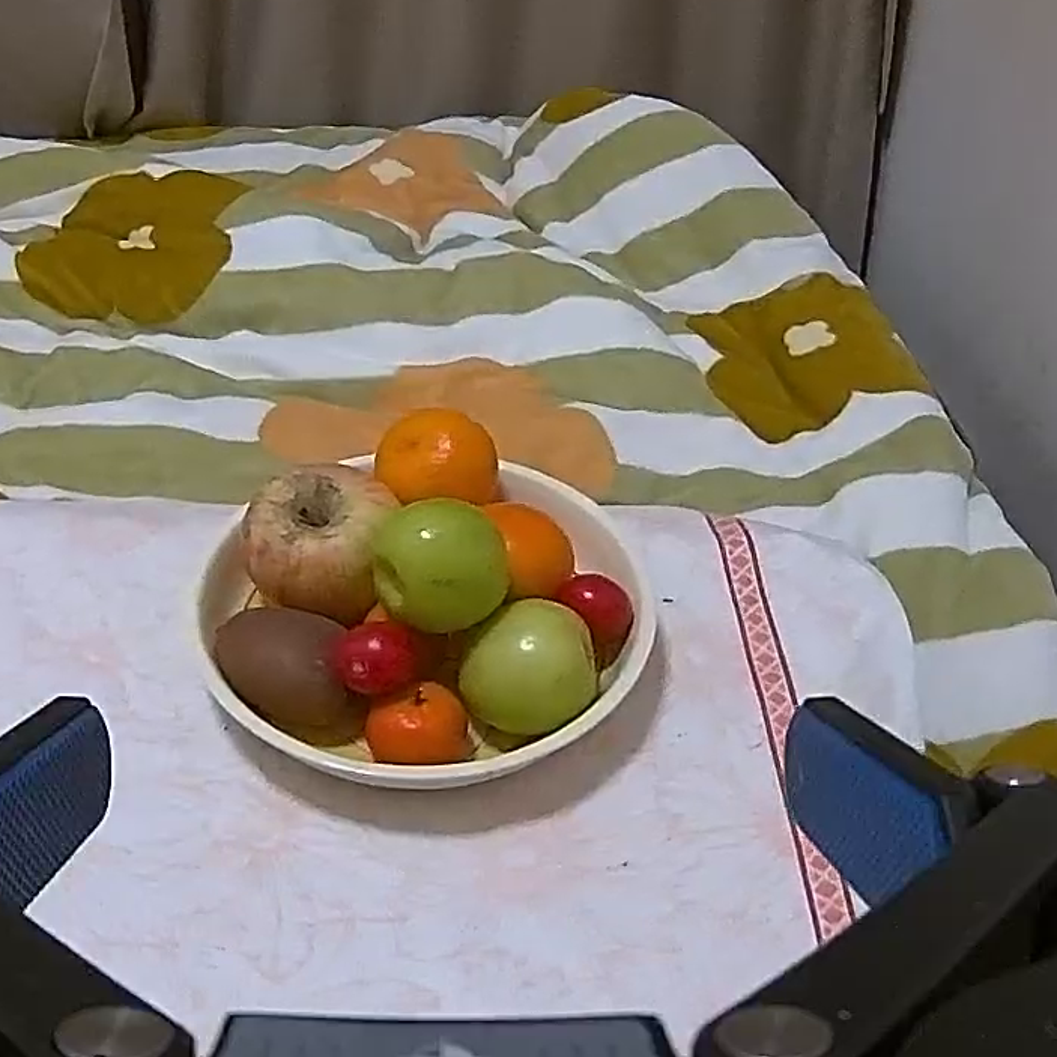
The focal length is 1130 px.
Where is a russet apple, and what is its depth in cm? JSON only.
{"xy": [314, 540], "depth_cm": 45.8}
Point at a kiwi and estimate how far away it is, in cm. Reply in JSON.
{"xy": [284, 668], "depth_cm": 43.2}
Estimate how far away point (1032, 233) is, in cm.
108.8
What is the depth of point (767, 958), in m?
0.363
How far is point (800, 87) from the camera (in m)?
1.489
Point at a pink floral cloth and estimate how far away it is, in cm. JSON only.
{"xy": [274, 875], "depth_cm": 39.6}
